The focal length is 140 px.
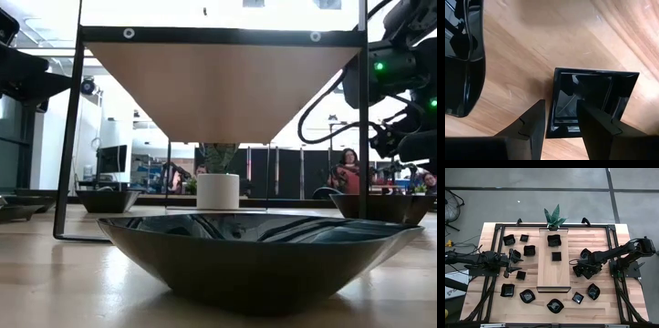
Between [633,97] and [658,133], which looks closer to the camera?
[633,97]

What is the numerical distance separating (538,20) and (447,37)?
0.057m

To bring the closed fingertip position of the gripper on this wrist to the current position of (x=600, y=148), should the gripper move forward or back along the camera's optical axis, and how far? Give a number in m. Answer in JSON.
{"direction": "back", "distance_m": 0.041}

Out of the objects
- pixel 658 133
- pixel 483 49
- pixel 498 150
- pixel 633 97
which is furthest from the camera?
pixel 658 133

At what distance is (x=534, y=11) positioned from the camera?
90 mm

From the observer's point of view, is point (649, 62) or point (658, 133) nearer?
point (649, 62)

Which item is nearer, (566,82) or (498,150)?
(498,150)

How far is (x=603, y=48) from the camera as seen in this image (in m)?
0.110

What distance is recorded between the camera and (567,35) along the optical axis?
0.101m

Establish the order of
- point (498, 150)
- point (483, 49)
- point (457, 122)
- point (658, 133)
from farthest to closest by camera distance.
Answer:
point (658, 133)
point (457, 122)
point (483, 49)
point (498, 150)

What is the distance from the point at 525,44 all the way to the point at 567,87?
4.8 cm

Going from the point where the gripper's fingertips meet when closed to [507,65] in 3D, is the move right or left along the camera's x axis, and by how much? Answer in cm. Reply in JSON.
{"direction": "left", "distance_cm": 3.9}

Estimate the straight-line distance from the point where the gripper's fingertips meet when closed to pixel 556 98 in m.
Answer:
0.012

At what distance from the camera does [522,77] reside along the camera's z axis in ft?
0.357

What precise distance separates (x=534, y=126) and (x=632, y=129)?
4.3 centimetres

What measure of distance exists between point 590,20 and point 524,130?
0.082 m

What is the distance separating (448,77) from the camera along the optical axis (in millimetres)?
96

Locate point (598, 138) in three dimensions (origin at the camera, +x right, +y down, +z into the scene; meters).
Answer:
(0.022, 0.029, 0.070)

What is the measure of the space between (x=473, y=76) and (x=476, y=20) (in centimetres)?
3.8

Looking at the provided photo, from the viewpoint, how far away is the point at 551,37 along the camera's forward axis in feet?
0.325

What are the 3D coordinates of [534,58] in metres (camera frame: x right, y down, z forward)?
(-0.013, -0.015, 0.104)

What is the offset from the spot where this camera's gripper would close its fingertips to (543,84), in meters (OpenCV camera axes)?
(-0.014, -0.015, 0.005)

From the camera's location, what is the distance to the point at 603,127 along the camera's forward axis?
6.4 centimetres

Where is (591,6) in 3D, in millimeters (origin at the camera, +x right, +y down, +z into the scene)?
(26, -48, 95)

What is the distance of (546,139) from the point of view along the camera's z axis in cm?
14.2

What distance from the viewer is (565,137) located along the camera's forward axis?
0.440 feet

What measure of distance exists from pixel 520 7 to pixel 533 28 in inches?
0.56
